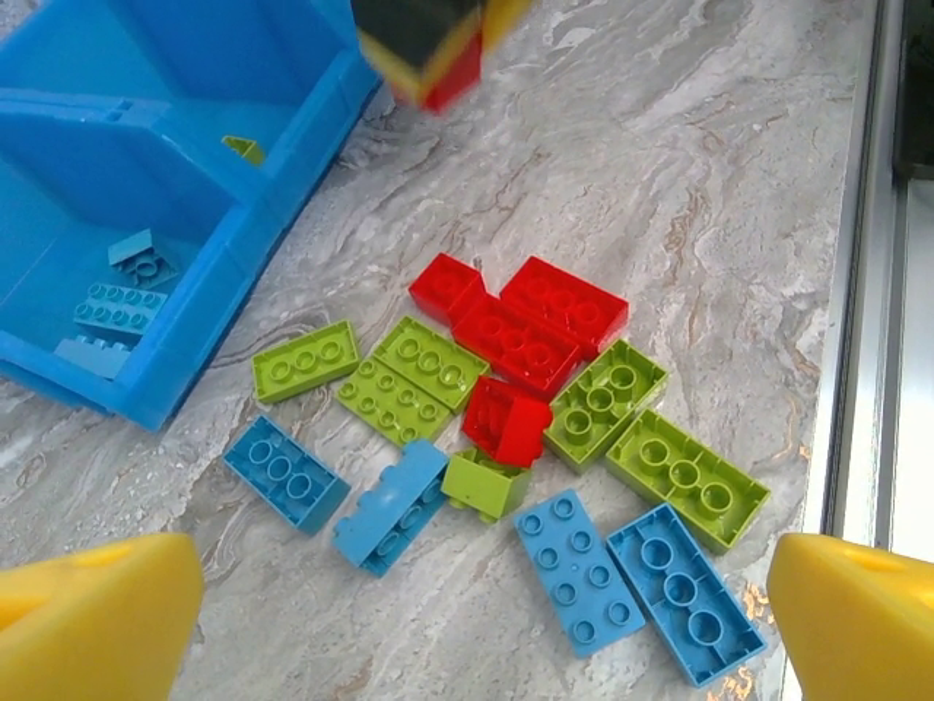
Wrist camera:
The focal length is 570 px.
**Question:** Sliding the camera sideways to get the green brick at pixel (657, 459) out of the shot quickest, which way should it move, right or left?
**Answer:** left

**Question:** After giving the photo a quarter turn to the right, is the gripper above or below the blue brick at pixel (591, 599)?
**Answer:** above

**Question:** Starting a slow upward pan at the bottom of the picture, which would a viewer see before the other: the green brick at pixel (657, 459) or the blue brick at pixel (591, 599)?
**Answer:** the blue brick

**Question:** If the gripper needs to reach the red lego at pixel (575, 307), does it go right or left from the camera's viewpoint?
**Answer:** right

